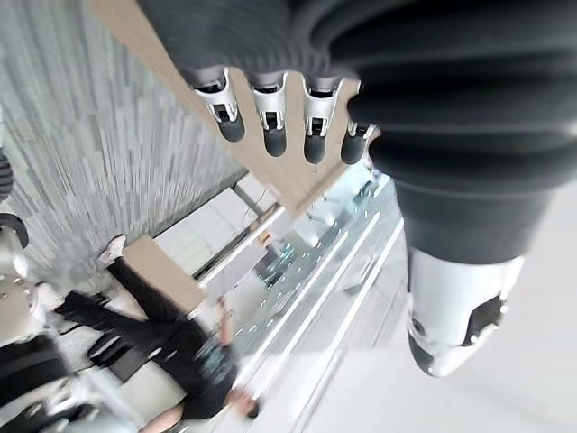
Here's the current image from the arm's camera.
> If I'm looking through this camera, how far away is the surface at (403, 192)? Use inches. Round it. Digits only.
3
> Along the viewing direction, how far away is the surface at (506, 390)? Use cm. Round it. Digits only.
125
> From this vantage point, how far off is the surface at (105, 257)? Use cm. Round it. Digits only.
200
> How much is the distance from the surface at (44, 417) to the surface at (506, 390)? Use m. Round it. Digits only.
1.63
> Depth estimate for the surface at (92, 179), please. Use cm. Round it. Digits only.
128
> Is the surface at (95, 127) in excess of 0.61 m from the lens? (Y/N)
Y
